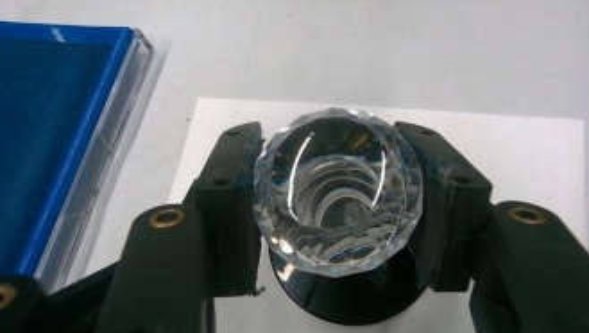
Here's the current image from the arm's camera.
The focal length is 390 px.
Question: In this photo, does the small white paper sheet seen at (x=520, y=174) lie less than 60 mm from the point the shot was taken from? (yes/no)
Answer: no

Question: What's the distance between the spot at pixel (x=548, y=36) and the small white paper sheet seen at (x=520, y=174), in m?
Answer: 0.059 m

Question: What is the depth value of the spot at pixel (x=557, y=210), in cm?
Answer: 12.3 cm

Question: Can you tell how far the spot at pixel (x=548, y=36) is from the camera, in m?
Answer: 0.148 m

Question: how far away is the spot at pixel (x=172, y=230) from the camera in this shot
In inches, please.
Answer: 3.0 in

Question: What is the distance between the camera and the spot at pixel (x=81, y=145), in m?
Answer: 0.157 m

